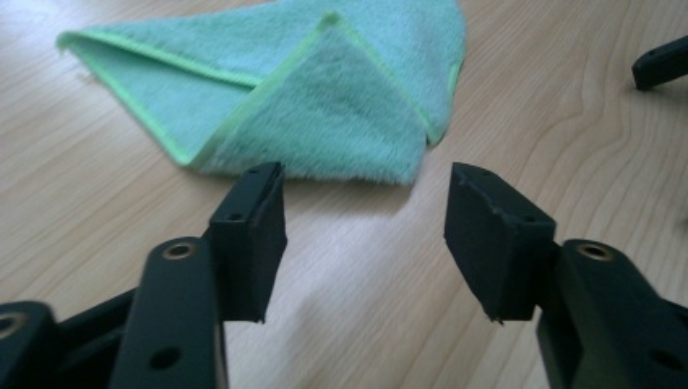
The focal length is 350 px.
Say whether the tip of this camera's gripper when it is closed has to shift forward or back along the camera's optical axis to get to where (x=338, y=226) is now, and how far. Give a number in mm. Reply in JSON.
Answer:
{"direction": "forward", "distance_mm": 64}

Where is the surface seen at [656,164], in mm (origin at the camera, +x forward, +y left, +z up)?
(199, -177, 17)

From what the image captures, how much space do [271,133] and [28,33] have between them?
21.2 centimetres

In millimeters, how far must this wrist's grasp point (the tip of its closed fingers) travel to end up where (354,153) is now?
58

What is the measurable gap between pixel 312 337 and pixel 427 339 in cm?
4.8

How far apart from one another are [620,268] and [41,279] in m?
0.208

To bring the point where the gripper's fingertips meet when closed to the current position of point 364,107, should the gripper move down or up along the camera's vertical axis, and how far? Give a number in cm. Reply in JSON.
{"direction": "up", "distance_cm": 3.5}

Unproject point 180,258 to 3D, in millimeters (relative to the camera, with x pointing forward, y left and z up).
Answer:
(73, 34, -13)

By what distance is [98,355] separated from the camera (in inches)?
2.57

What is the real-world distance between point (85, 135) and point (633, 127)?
0.321m

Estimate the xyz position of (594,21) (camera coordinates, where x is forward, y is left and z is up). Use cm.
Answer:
(26.4, -19.0, 13.1)

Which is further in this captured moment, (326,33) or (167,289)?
(326,33)

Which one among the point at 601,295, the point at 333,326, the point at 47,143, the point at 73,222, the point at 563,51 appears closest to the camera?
the point at 601,295

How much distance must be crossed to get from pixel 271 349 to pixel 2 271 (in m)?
0.127

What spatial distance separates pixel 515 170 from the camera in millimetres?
193

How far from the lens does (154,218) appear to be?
0.562 ft

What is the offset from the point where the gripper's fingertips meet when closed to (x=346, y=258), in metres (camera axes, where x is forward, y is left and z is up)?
(0.056, 0.004, -0.034)

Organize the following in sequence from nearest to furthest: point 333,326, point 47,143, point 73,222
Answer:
point 333,326
point 73,222
point 47,143

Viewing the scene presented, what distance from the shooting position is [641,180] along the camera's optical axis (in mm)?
193

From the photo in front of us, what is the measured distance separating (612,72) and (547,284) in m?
0.234

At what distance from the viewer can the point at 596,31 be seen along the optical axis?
25.9 centimetres

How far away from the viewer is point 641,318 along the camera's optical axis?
0.183 ft

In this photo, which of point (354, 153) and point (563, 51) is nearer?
point (354, 153)

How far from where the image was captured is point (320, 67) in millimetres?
154

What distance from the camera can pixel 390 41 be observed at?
210 mm

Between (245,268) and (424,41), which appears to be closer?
(245,268)

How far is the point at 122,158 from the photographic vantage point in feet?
0.618
